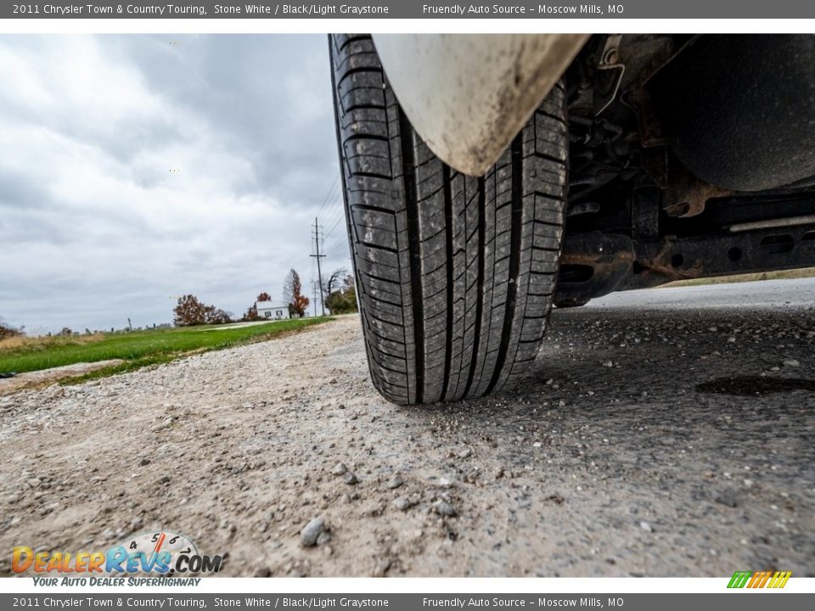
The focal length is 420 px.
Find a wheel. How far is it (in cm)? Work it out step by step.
Pixel: (446, 241)
Edges: (369, 37), (486, 394)
Span in pixels = √((486 − 369)² + (394 − 37)²) = 376 px
Actual span ≈ 38.0 cm
Distance = focal length × actual span ÷ span in pixels = 420 × 38.0 ÷ 376 = 42.4 cm
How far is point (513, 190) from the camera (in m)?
0.41
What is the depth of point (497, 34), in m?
0.23
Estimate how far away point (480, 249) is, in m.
0.43
